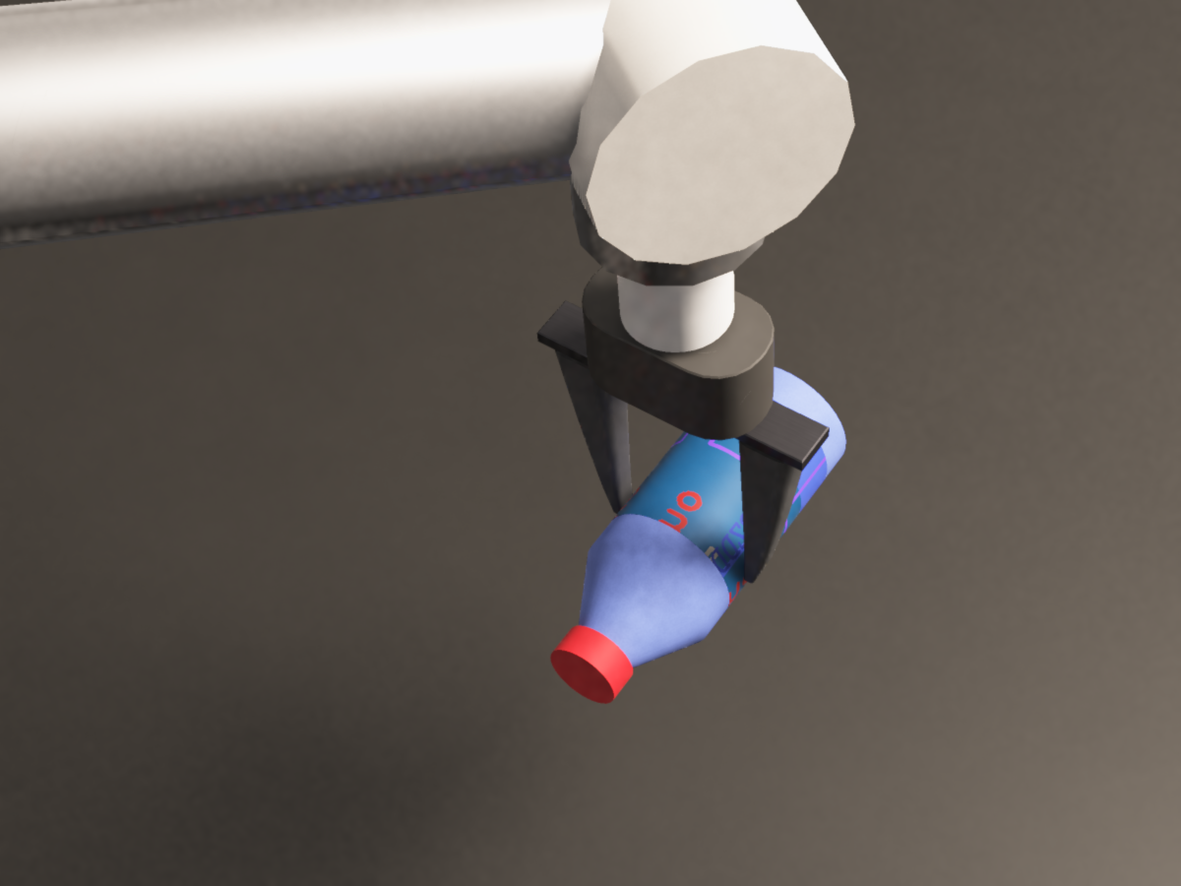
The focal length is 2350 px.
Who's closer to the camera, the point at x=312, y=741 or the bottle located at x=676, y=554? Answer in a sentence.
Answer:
The nearer one is the bottle located at x=676, y=554.
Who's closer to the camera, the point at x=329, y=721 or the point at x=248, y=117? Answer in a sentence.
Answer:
The nearer one is the point at x=248, y=117.
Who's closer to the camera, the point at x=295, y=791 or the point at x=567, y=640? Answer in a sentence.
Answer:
The nearer one is the point at x=567, y=640.
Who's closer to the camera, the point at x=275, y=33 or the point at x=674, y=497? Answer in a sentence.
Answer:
The nearer one is the point at x=275, y=33.
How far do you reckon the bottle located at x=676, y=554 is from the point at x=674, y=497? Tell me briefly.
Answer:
approx 2.6 centimetres
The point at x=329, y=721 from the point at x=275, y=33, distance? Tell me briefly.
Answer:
About 55.4 centimetres apart.
